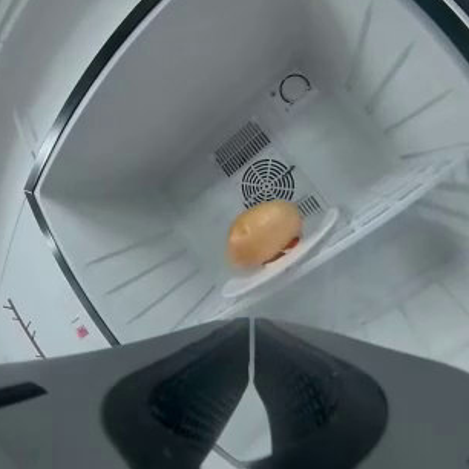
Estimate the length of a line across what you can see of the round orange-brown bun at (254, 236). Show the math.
Physical span ≈ 8.5 cm
Edge pixels: (227, 251), (299, 214)
Apparent span = √((299 − 227)² + (251 − 214)²) = 81 px
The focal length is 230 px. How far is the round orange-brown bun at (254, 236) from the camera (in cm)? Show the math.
Distance = focal length × physical span ÷ apparent span = 230 × 8.5 ÷ 81 = 24.1 cm
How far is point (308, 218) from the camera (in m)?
0.34
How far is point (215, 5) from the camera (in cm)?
16.3
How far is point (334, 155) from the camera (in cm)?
31.9
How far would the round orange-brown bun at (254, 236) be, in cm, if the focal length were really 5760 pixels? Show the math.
Distance = focal length × physical span ÷ apparent span = 5760 × 8.5 ÷ 81 = 604.4 cm
